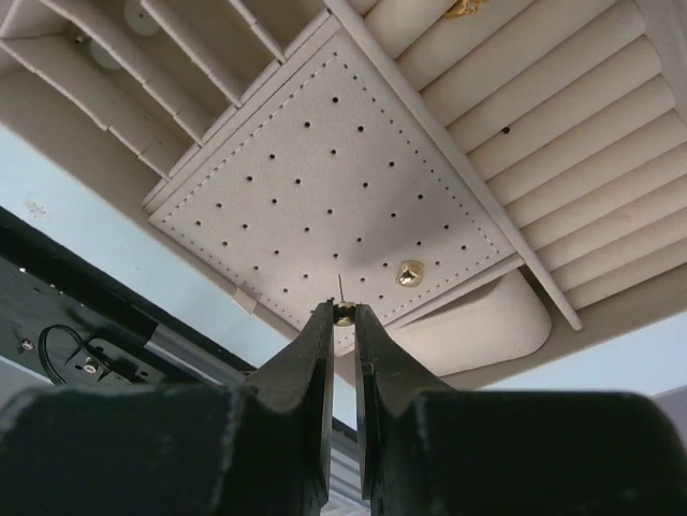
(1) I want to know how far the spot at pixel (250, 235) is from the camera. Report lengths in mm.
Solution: 160 mm.
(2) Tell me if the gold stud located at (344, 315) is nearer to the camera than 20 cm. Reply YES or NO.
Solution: YES.
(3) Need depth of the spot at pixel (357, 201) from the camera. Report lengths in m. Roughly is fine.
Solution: 0.15 m.
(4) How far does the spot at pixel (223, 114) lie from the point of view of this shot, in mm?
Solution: 133 mm.
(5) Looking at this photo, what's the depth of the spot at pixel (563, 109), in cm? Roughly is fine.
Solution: 13 cm.
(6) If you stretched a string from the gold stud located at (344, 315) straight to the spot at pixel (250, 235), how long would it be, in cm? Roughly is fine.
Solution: 5 cm.
